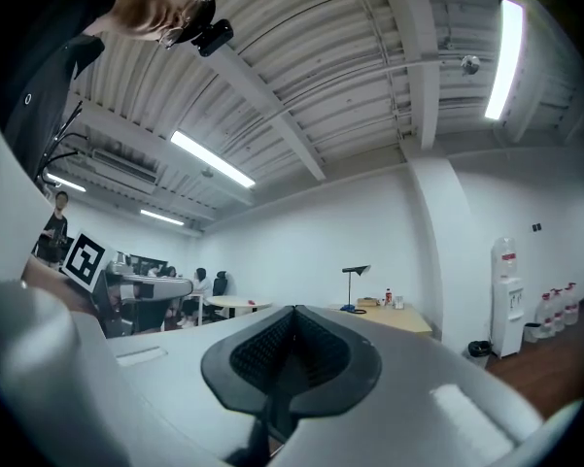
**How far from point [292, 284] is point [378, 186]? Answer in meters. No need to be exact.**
Approximately 2.1 m

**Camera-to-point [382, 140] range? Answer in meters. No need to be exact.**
Approximately 1.8 m

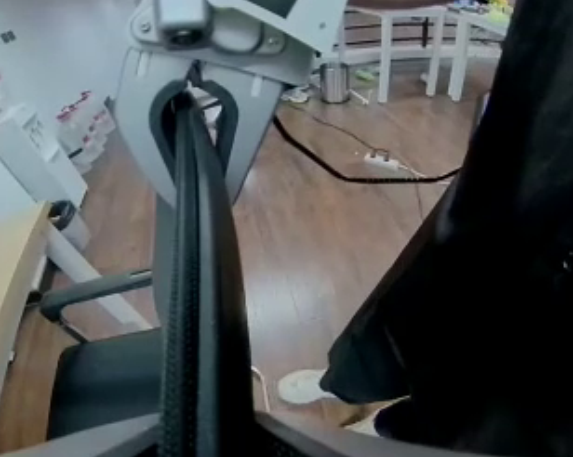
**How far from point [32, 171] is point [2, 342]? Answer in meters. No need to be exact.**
Approximately 1.8 m

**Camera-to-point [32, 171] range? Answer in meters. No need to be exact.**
Approximately 1.4 m

